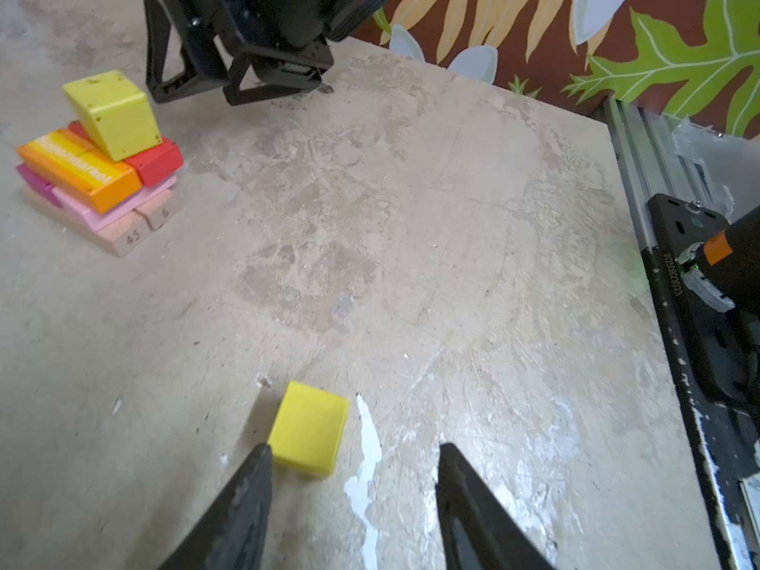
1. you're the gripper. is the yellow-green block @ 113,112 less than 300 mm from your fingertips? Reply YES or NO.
YES
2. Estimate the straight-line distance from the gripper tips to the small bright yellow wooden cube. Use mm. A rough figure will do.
50 mm
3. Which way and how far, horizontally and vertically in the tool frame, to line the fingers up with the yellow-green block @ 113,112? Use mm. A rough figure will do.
123 mm to the left and 86 mm up
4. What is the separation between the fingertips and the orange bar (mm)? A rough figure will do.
204 mm
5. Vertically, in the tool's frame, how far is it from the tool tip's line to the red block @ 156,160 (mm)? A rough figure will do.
62 mm up
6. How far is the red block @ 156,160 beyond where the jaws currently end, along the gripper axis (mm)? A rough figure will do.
143 mm
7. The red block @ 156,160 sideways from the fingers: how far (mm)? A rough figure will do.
117 mm to the left
